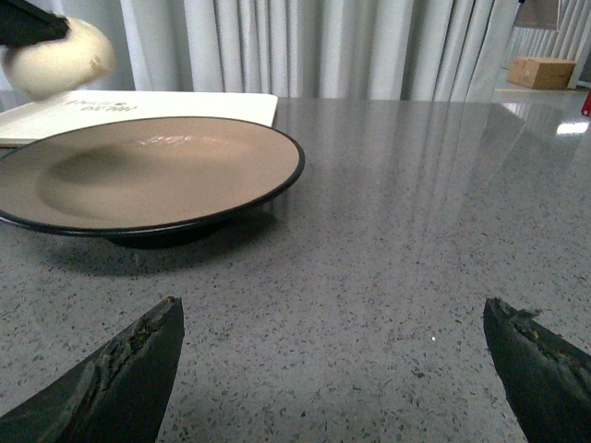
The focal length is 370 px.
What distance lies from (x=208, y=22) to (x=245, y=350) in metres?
0.625

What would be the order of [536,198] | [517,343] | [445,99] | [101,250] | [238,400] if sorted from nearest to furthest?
[517,343] → [238,400] → [101,250] → [536,198] → [445,99]

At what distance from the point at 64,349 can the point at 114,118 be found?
46.0 cm

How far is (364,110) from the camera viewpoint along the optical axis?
627mm

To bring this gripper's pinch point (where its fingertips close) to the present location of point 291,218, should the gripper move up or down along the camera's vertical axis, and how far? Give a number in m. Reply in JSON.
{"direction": "up", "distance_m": 0.029}

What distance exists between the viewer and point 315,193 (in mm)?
340

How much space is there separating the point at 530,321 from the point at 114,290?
8.30 inches

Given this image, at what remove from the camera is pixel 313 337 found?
18.9cm

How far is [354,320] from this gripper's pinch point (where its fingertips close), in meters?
0.107

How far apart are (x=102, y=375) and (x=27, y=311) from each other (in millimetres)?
176

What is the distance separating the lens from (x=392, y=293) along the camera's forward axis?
0.725ft

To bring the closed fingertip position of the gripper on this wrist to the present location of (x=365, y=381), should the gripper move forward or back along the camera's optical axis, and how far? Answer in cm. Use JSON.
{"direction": "forward", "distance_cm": 6.7}

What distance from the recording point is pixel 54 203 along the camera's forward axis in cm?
24.0

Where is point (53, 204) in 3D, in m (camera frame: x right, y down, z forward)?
(-0.159, -0.014, 0.238)

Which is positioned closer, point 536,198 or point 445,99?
point 536,198

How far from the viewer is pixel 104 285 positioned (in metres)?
0.222

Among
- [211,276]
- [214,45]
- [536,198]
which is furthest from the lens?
[214,45]

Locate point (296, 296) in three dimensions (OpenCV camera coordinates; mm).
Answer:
(1, 41, 216)

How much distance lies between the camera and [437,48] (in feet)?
2.151

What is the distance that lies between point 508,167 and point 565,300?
0.231m

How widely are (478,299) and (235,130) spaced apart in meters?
0.254

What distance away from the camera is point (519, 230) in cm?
28.9

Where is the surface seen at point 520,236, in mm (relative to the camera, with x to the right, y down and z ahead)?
(173, 8, 281)

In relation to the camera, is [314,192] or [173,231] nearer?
[173,231]

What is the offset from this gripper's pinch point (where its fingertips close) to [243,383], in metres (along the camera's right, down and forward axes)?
(-0.032, 0.049, 0.065)

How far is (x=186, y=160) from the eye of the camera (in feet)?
1.103

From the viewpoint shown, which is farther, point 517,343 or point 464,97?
point 464,97
